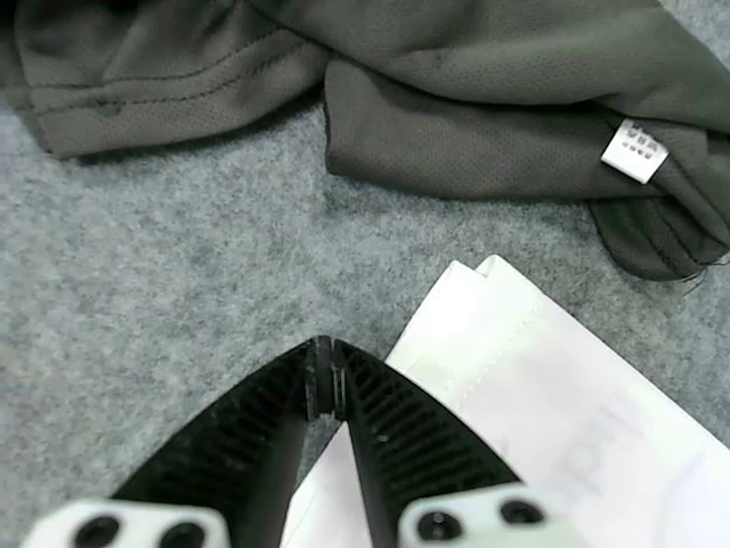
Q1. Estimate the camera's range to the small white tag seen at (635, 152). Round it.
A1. approximately 14cm

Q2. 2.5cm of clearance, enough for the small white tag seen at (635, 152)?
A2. yep

